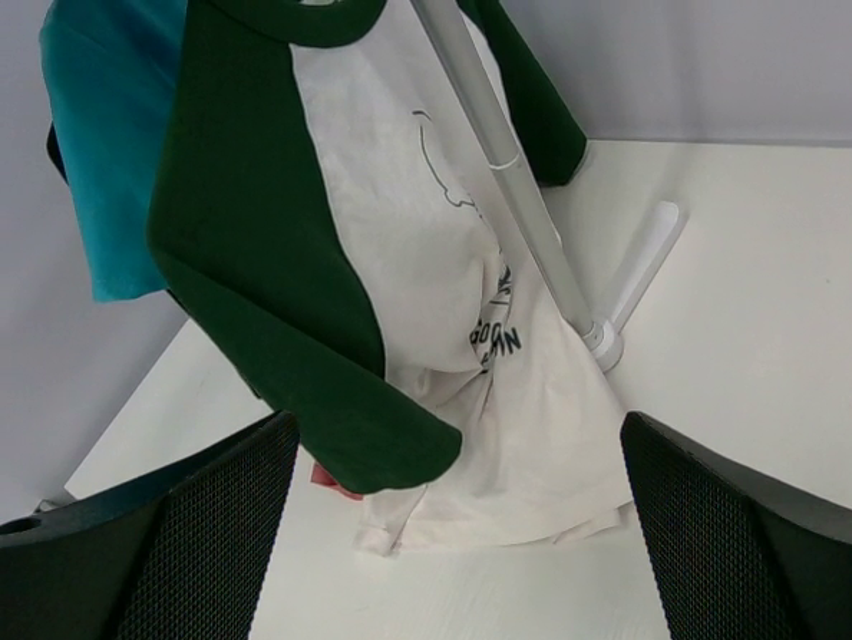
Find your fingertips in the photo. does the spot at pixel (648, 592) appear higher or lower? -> lower
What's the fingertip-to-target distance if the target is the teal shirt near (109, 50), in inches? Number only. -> 12
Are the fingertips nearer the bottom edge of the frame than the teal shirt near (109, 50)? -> yes
